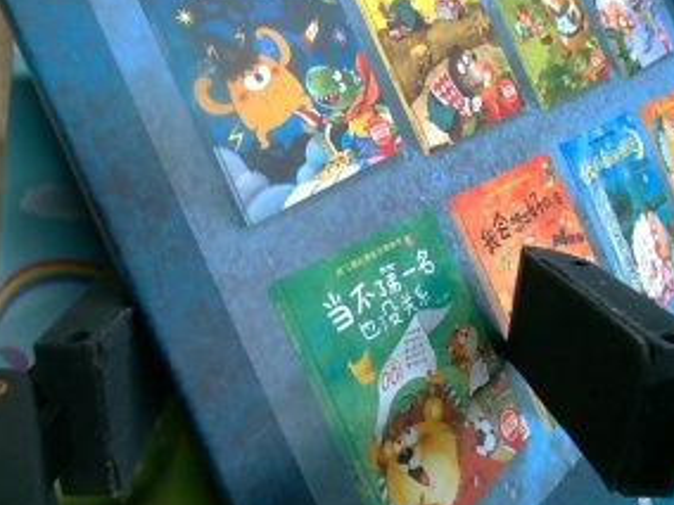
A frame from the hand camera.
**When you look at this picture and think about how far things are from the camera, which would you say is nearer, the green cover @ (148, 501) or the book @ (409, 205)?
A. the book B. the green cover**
B

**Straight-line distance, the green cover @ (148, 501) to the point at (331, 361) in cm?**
4 centimetres.

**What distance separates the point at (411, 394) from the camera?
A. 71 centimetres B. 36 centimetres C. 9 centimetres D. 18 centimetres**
C

